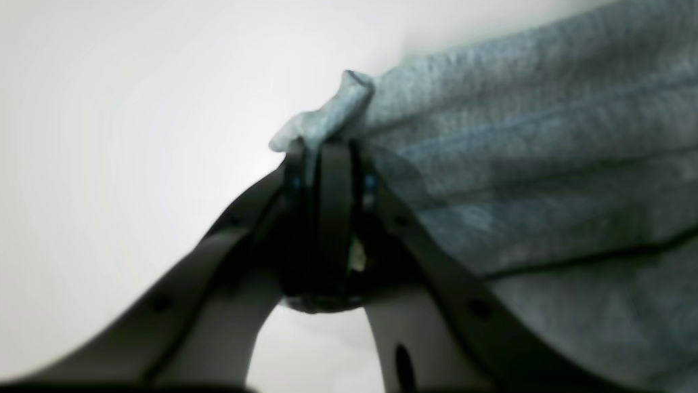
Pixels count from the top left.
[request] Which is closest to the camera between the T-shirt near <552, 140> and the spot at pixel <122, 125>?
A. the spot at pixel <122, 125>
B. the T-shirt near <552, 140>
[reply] B
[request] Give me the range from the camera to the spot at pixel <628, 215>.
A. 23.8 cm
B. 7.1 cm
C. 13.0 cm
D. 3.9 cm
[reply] C
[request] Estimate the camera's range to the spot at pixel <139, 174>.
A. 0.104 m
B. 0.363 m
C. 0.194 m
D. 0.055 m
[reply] C
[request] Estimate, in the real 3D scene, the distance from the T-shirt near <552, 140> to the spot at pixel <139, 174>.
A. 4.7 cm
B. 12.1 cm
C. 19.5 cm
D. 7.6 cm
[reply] C
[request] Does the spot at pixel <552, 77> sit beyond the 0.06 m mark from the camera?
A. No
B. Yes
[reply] B
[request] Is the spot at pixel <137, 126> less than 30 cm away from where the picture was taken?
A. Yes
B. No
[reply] A
